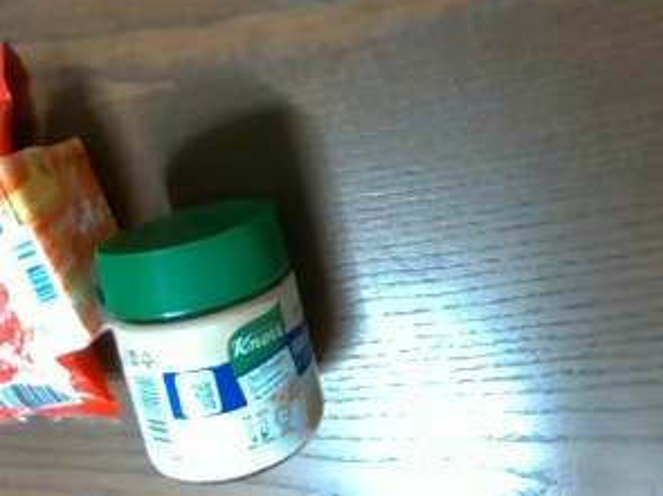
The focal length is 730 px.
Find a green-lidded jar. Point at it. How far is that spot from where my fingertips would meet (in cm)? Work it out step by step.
Where the fingertips would meet: at (315, 423), depth: about 9.5 cm
Green-lidded jar: at (196, 270), depth: about 23.2 cm
Ahead = object depth - fingertip depth = 23.2 - 9.5 = 13.7 cm
Right of the fingertips: about -3.8 cm
Down from the fingertips: about 0.1 cm
Straight-line distance = sqrt(ahead^2 + right^2 + down^2) = sqrt(13.7^2 + (-3.8)^2 + 0.1^2) = 14.2 cm
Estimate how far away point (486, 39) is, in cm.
25.2
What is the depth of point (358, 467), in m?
0.30
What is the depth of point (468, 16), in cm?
25.2
